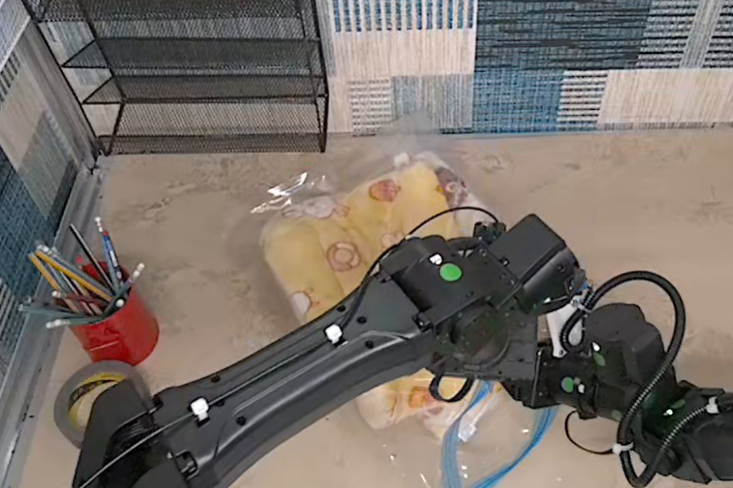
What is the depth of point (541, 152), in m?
1.221
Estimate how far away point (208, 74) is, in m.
1.167
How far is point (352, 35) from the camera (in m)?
1.122
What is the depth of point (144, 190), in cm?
118.8
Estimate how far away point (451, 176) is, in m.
1.097
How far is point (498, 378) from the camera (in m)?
0.688
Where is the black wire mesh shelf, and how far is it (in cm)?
(161, 34), 111.5 cm
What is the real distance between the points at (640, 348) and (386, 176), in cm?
48.7
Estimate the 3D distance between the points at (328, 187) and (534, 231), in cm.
55.2
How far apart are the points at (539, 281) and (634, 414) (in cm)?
19.3
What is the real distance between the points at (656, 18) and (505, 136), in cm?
30.0
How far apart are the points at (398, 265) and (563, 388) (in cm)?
32.9
